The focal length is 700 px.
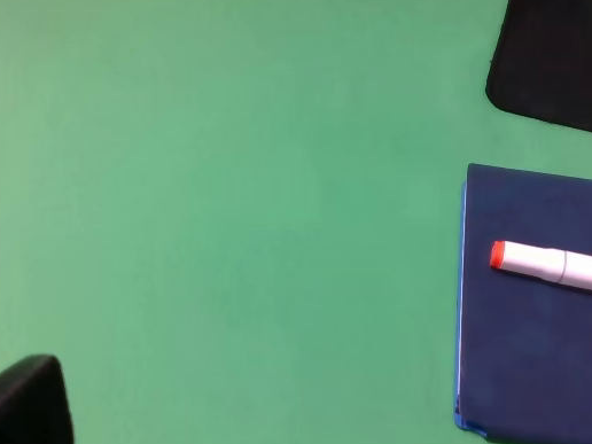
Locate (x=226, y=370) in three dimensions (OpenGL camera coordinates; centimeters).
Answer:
(-3.6, -7.7, -36.8)

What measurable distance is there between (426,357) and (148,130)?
22.4 cm

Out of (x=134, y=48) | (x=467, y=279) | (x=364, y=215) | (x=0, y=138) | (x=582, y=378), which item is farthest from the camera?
(x=134, y=48)

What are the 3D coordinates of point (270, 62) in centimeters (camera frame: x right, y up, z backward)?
(-1.8, 11.0, -48.2)

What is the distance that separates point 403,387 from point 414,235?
92 mm

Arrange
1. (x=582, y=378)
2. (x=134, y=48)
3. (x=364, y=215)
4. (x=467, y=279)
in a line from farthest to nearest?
(x=134, y=48)
(x=364, y=215)
(x=467, y=279)
(x=582, y=378)

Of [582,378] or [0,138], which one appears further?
[0,138]

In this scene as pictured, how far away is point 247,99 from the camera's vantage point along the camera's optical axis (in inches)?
18.27

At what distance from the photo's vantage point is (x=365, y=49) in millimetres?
488

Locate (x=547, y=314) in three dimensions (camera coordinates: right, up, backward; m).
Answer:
(0.135, -0.050, -0.372)

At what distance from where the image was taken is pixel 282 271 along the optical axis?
1.304 ft

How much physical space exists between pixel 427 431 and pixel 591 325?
0.106m

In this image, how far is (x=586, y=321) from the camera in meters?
0.370

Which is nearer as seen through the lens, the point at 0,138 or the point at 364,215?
the point at 364,215

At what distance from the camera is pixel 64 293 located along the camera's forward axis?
39.2cm

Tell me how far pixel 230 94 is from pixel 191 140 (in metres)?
0.045

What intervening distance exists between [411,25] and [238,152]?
0.540 ft

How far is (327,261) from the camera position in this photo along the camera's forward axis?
40.1 centimetres

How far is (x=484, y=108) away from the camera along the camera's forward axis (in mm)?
460

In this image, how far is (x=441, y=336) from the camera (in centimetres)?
37.7

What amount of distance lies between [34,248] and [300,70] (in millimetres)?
205

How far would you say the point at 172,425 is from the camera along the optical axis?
1.159 feet

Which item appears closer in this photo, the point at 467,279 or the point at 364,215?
the point at 467,279
